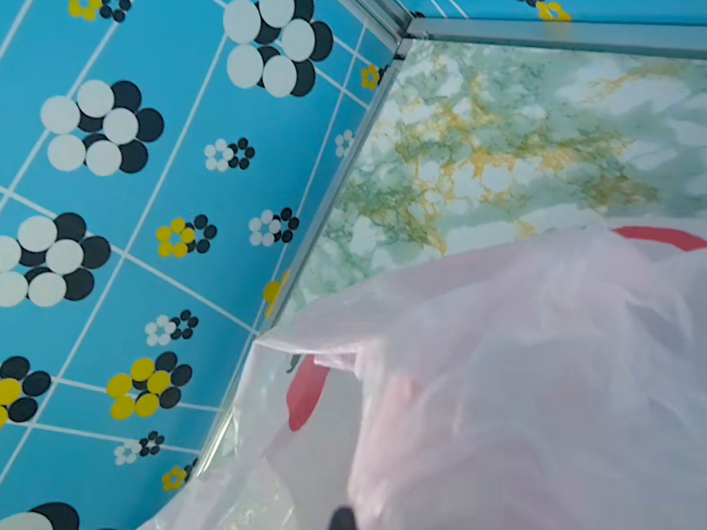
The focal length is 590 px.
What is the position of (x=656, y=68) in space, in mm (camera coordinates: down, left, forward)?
(-154, -252, 472)

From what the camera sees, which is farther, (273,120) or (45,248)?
(273,120)

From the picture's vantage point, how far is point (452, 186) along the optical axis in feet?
1.916

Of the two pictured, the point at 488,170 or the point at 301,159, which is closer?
the point at 488,170

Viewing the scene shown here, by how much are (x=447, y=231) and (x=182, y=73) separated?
33.2cm

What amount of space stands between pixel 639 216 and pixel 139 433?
1.985 feet

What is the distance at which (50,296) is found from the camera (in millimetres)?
623

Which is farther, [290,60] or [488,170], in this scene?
[290,60]

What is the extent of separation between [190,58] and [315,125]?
186 millimetres

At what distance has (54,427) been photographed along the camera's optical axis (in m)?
0.673

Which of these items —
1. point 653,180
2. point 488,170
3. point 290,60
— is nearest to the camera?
point 653,180

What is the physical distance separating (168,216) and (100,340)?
0.152 meters

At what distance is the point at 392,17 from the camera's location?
2.424ft

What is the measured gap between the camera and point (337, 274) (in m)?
0.661

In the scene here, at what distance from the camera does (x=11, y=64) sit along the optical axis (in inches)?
20.96

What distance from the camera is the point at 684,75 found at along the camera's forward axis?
0.456m

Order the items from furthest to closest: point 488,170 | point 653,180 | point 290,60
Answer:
point 290,60, point 488,170, point 653,180

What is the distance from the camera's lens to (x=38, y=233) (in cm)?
59.6

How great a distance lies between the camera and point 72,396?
673mm

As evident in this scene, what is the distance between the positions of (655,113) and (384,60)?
1.345 feet

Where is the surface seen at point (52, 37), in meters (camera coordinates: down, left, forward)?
(-0.208, 0.288, 0.545)

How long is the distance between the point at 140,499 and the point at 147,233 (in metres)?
0.329

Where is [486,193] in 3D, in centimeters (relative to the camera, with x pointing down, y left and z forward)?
(-6.6, -12.8, 55.4)
